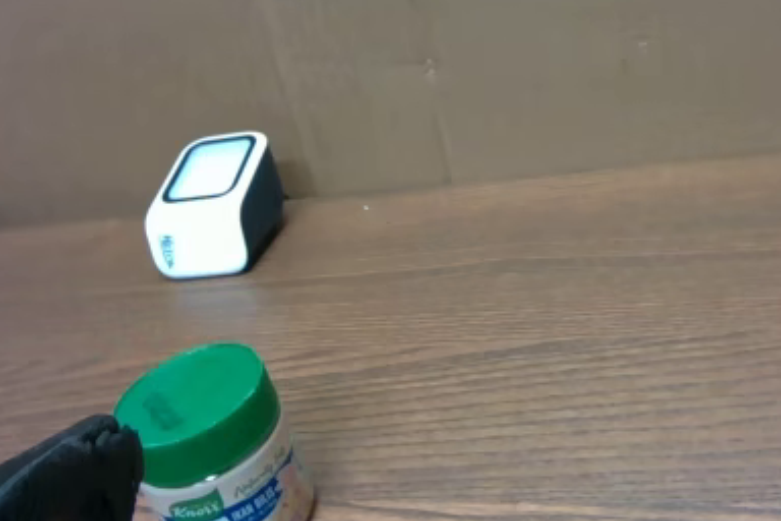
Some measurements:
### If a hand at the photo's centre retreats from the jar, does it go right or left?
Right.

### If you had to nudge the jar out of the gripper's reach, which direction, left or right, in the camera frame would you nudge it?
Left.

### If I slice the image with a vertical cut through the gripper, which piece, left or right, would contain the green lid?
Left.

